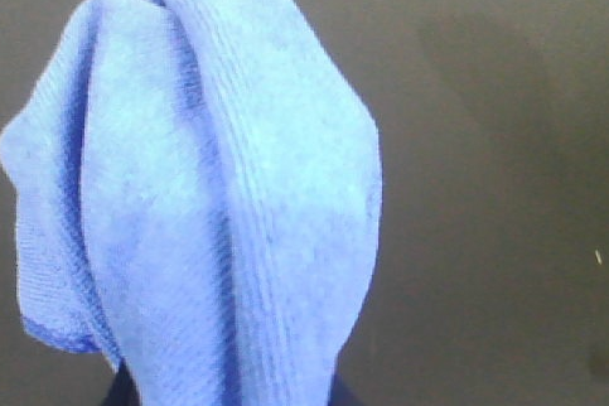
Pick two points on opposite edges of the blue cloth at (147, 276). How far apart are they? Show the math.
True size ≈ 7.5 cm
Edges: (17, 295), (377, 245)
Apparent size = √((377 − 17)² + (295 − 245)²) = 363 px
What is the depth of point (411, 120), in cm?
41.5
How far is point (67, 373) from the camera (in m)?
0.312
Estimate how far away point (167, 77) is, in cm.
10.9
